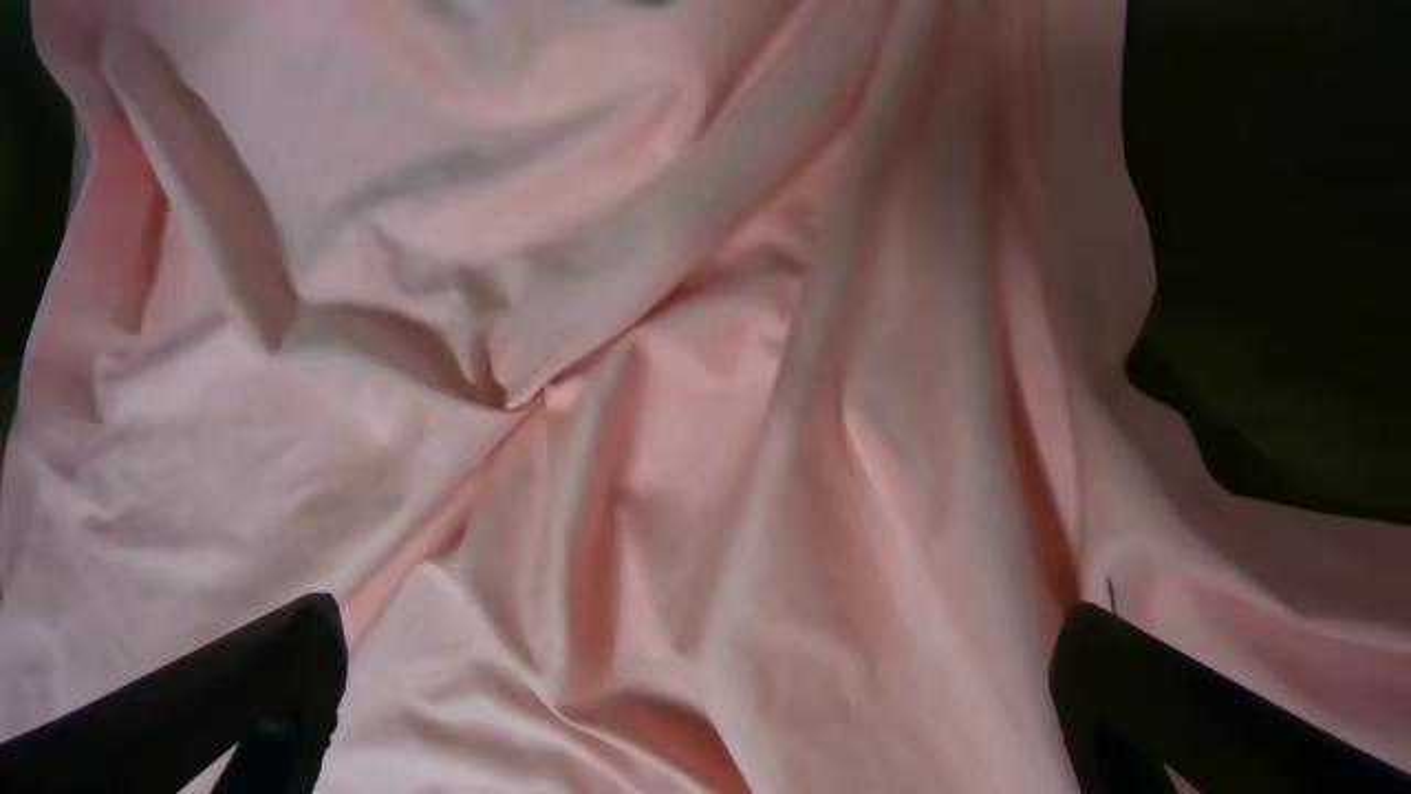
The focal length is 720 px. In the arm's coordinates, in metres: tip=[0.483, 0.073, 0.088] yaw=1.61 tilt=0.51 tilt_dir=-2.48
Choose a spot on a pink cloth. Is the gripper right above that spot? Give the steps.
Pink cloth: pixel (596, 309)
Spot straight below the gripper: (813, 521)
Offset right in the image ≈ -0.058 m
Offset up in the image ≈ 0.055 m
Image right, in the arm's axes = (cos(yaw), sin(yaw)) = (cos(1.61), sin(1.61)) = (-0.039, 0.999)
Image up, in the arm's axes = (-sin(yaw), cos(yaw)) = (-0.999, -0.039)
Move = offset right · image right + offset up · image up = -0.058 · (-0.039, 0.999) + 0.055 · (-0.999, -0.039) = (-0.053, -0.060) m
Goal = tip + move = (0.483, 0.073) + (-0.053, -0.060) = (0.430, 0.013) m
Distance to move = √((-0.053)² + (-0.060)²) = 0.080 m
Lined up (within 0.02 m)? 0.080 ≥ 0.02, so no
